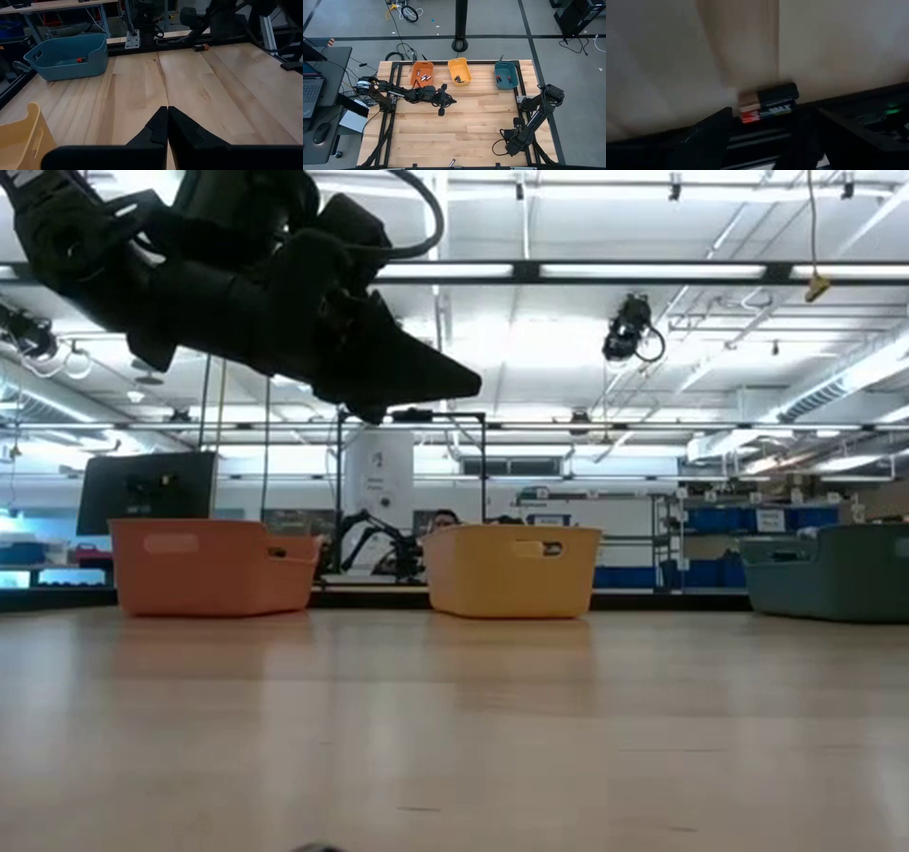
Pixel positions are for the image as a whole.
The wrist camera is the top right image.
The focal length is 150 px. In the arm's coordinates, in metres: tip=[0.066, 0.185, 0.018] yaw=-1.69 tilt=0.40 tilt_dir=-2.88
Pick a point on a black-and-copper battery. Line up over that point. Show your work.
Black-and-copper battery: pixel (768, 102)
Going straight down, the gripper lands at: (768, 92)
Error right in the picture ≈ 0.000 m
Error up in the picture ≈ -0.007 m
Picture right, in the arm's axes = (cos(yaw), sin(yaw)) = (cos(-1.69), sin(-1.69)) = (-0.119, -0.993)
Picture up, in the arm's axes = (-sin(yaw), cos(yaw)) = (0.993, -0.119)
Move = error right × picture right + error up × picture up = 0.000 × (-0.119, -0.993) + (-0.007) × (0.993, -0.119) = (-0.007, 0.001) m
Target = tip + move = (0.066, 0.185) + (-0.007, 0.001) = (0.059, 0.186) m
Length of the move = √((-0.007)² + 0.001²) = 0.007 m
Lined up before the move (within 0.02 m)? 0.007 < 0.02, so yes
